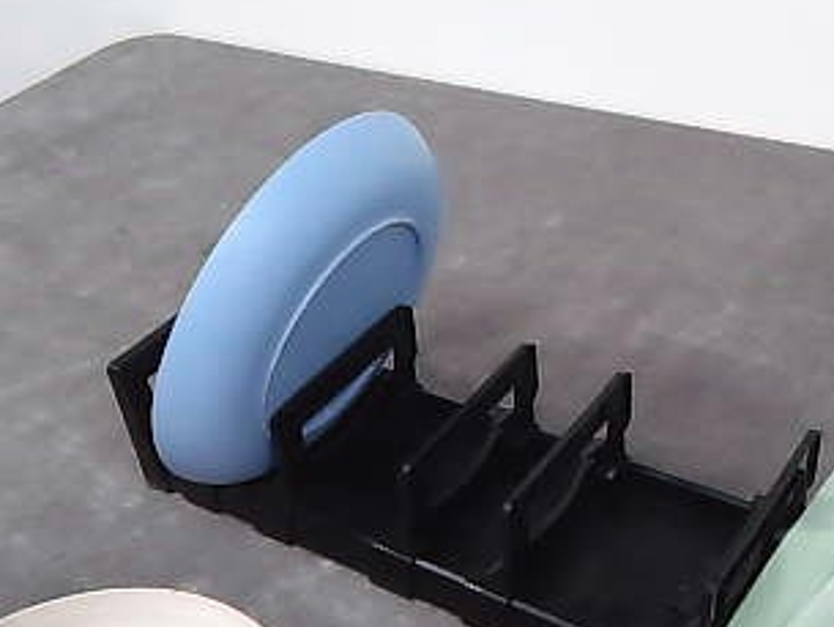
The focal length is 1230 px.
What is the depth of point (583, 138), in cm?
90.8
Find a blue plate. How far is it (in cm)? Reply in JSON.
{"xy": [332, 247], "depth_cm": 52.9}
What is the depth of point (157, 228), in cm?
87.0
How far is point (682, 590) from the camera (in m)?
0.554
